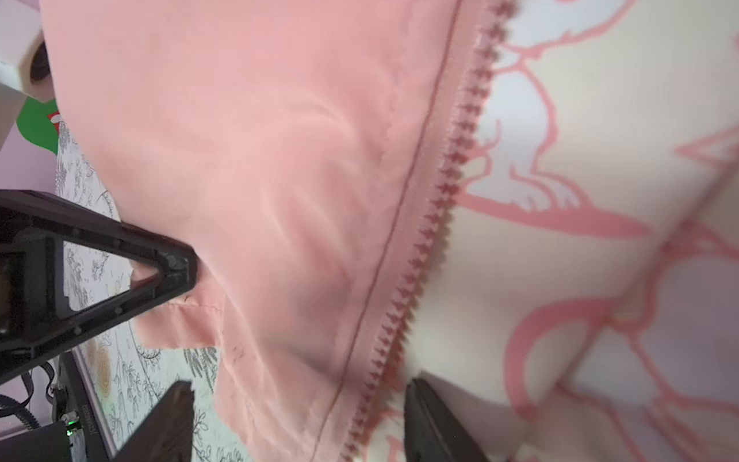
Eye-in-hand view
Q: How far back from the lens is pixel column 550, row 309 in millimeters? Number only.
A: 80
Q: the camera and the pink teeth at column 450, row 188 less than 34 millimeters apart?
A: No.
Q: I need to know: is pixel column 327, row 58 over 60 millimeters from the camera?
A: Yes.
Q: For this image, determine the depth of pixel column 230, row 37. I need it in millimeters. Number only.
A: 89
